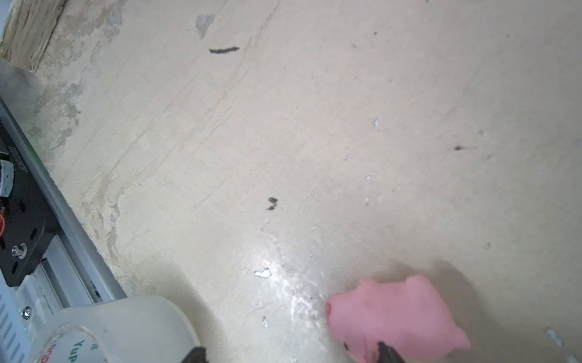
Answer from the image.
How far into the scene is the spot at (360, 39), counting from the camera in centimetres? Answer in JSON.
=> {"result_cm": 15.8}
How far into the scene is the spot at (82, 282), counting from the camera in centimetres? Answer in JSON.
=> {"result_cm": 22.3}
How far into the scene is the spot at (520, 133), counting from the camera in centimetres? Answer in JSON.
=> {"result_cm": 11.9}
How far into the scene is the spot at (316, 253), counting from the camera in centimetres? Answer in JSON.
=> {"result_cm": 14.6}
